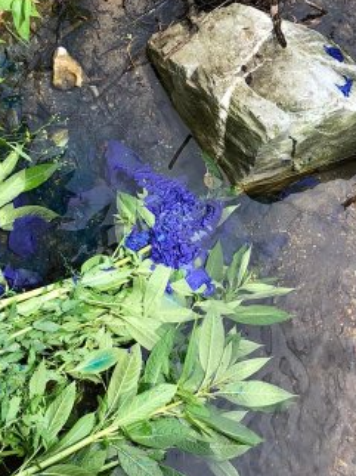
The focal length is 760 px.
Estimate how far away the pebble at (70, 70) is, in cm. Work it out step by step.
Edge pixels: (61, 46), (61, 89)
Physical size ≈ 19.1 cm
Apparent size = 89 - 46 = 43 px
Depth = focal length × physical size / apparent size = 760 × 19.1 / 43 = 337.6 cm
